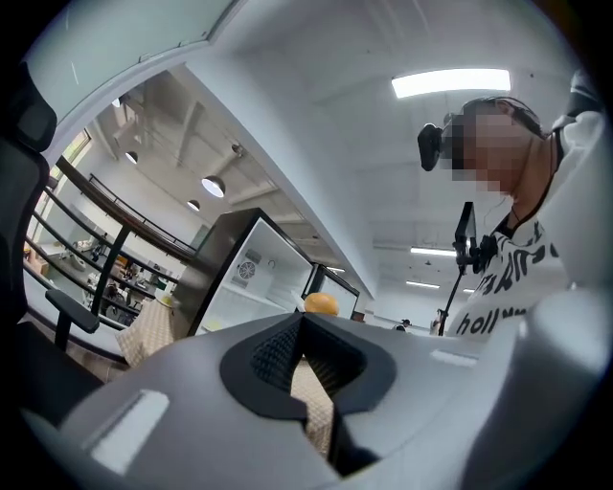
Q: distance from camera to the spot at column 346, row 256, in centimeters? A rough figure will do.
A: Maybe 290cm.
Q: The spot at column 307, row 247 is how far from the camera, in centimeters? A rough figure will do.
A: Approximately 569cm.
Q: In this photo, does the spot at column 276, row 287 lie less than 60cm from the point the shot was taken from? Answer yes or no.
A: no
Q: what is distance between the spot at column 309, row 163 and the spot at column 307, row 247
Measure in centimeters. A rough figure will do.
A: The distance is about 404cm.
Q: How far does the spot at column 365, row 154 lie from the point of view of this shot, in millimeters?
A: It's 2390mm away.
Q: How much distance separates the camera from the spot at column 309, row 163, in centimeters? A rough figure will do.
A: 186cm, roughly.
